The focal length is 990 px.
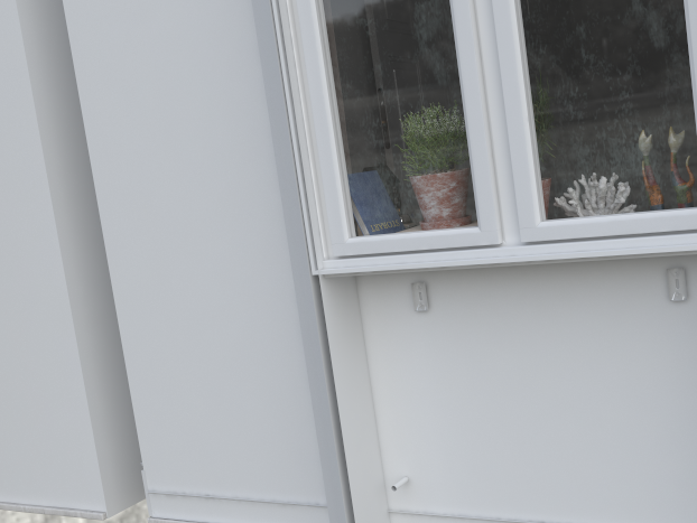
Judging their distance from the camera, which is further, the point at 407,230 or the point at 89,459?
the point at 89,459

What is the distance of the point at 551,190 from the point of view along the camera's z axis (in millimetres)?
2252

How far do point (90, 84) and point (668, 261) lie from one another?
72.0 inches

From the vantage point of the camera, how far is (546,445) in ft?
8.17

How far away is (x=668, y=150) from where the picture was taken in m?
2.10

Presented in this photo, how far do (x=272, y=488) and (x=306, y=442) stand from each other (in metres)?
0.21

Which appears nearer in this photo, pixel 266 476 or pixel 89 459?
pixel 266 476

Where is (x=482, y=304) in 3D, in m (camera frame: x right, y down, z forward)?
(0.34, 0.11, 2.52)

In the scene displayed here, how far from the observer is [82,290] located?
11.0 ft

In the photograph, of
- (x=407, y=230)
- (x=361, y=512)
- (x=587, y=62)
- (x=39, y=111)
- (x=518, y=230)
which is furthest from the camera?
(x=39, y=111)

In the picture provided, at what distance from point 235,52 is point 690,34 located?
50.3 inches

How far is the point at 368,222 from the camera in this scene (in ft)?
8.27

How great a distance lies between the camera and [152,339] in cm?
314

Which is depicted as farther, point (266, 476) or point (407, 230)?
point (266, 476)

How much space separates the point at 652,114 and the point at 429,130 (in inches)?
21.0

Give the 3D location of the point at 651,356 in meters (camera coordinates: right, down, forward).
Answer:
(0.71, 0.22, 2.31)

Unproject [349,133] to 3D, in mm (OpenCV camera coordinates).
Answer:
(2, -322, 2506)

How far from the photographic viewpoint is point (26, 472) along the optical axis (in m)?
3.58

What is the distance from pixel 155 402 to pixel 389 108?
1.32 m

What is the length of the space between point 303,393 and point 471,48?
1.13 meters

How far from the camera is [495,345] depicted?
2.52 metres

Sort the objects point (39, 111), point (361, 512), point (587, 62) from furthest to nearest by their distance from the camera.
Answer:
point (39, 111), point (361, 512), point (587, 62)

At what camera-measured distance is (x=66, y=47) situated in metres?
3.37
